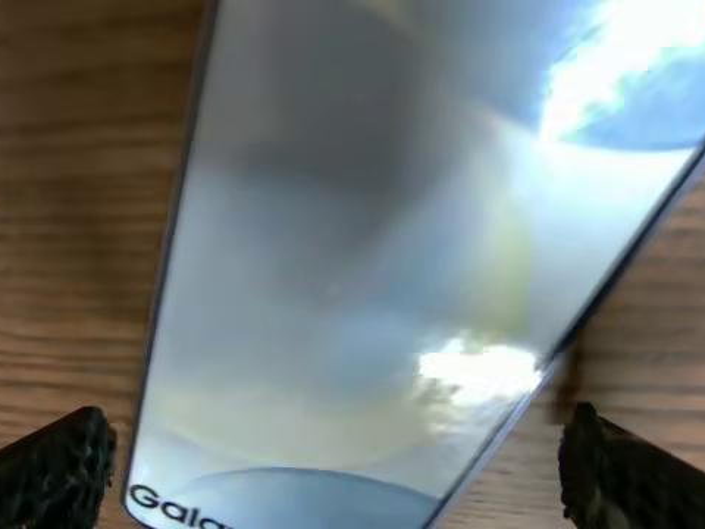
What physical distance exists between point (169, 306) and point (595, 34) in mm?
97

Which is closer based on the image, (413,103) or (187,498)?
(413,103)

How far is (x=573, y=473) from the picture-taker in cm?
9.6

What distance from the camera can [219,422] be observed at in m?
0.12

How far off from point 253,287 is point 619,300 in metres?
0.07

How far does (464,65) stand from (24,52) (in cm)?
8.1

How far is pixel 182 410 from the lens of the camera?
12.2 cm

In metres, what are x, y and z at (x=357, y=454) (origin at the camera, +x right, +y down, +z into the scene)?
(0.001, 0.047, 0.118)

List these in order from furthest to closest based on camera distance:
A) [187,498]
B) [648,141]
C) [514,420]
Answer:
[187,498]
[514,420]
[648,141]

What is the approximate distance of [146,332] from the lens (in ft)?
0.38

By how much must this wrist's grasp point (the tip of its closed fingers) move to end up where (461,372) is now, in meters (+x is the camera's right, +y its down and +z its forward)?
(0.026, -0.011, 0.007)

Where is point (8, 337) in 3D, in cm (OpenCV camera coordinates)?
(-9.2, 1.9, 12.4)

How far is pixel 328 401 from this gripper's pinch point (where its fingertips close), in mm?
17

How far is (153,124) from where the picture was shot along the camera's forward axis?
0.09 meters

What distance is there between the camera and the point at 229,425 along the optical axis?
0.12 meters

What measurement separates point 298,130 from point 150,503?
12.5 cm

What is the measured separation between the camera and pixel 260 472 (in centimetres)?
12.7

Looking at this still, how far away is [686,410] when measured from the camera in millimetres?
98

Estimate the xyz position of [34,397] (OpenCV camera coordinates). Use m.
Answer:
(-0.091, 0.038, 0.133)

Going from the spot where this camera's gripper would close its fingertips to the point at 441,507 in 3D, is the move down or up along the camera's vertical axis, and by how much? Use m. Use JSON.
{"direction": "down", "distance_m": 0.029}

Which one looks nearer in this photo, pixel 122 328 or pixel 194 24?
pixel 194 24

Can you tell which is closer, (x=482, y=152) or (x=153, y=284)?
(x=482, y=152)

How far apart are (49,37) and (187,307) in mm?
59

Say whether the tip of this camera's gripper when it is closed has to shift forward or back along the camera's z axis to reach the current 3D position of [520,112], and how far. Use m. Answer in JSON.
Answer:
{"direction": "back", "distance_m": 0.018}

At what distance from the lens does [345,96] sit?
8.2 centimetres

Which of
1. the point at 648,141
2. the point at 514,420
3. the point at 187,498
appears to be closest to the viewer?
the point at 648,141

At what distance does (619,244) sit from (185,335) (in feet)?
0.30
